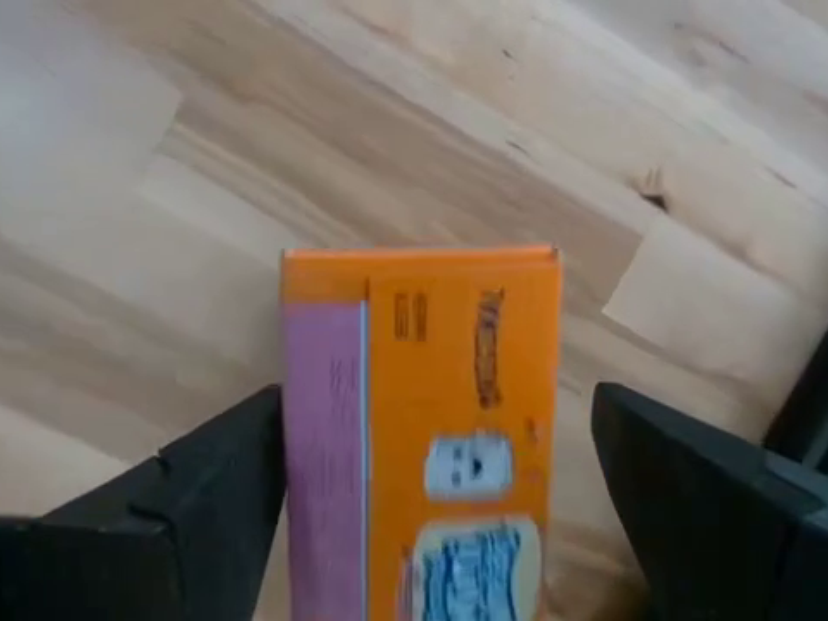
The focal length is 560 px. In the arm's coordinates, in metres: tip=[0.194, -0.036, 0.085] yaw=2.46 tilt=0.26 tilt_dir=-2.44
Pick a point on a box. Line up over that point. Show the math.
Box: pixel (425, 326)
Going straight down, the gripper lands at: (452, 403)
Gap right in the picture ≈ -0.007 m
Gap up in the picture ≈ 0.017 m
Picture right, in the arm's axes = (cos(yaw), sin(yaw)) = (cos(2.46), sin(2.46)) = (-0.777, 0.630)
Picture up, in the arm's axes = (-sin(yaw), cos(yaw)) = (-0.630, -0.777)
Move = gap right × picture right + gap up × picture up = -0.007 × (-0.777, 0.630) + 0.017 × (-0.630, -0.777) = (-0.005, -0.018) m
Target = tip + move = (0.194, -0.036) + (-0.005, -0.018) = (0.189, -0.054) m
Distance to move = √((-0.005)² + (-0.018)²) = 0.019 m
Lined up before moving (within 0.02 m)? 0.019 < 0.02, so yes
